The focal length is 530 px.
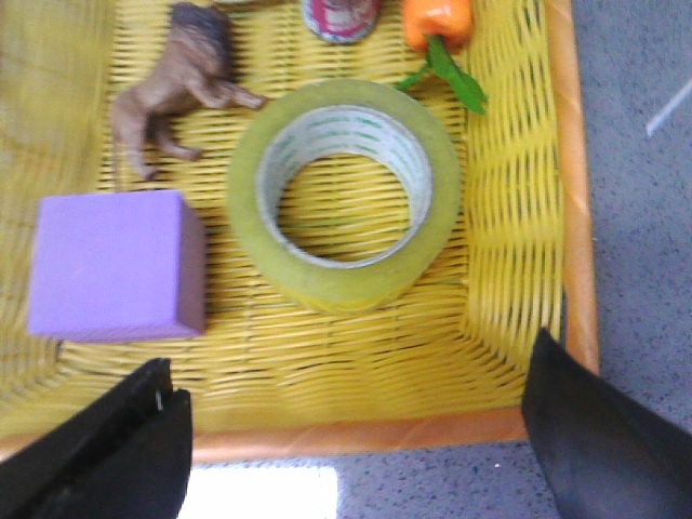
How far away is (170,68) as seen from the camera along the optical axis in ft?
0.977

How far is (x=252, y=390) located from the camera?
0.838ft

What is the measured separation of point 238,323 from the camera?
281mm

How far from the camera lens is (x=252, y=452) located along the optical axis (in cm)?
21.2

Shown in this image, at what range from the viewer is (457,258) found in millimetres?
293

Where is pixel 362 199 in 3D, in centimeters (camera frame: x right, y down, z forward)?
(1.2, -2.7, 30.4)

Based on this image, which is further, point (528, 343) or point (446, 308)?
point (446, 308)

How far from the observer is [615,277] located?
297 mm

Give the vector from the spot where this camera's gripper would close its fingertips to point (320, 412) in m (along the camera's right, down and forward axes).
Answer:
(-0.012, 0.040, 0.114)

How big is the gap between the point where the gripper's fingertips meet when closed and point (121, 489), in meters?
0.049

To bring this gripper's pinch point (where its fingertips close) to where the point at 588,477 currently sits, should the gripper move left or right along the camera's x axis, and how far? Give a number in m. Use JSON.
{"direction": "right", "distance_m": 0.038}

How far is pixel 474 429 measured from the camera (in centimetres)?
21.7

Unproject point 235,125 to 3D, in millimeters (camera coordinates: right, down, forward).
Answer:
(-64, -72, 318)

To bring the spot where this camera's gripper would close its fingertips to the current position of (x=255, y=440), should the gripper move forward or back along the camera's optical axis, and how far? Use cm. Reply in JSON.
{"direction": "forward", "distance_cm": 9.7}

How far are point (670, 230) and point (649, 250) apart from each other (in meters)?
0.018

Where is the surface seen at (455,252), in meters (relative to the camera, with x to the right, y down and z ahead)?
(0.062, 0.003, 0.293)

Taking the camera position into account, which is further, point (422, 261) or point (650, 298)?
point (650, 298)

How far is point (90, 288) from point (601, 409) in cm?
20.4

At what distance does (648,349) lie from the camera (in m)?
0.286

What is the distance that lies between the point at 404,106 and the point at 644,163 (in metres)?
0.157

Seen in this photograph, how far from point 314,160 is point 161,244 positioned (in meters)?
0.110

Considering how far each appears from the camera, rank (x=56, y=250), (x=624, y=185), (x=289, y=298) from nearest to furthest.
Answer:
(x=56, y=250), (x=289, y=298), (x=624, y=185)

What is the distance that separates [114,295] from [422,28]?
212 millimetres

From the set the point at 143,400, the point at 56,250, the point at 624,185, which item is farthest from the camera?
the point at 624,185

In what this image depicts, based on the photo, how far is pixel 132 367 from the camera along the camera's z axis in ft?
0.910

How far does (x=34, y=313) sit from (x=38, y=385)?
0.055m

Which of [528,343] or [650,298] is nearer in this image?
[528,343]
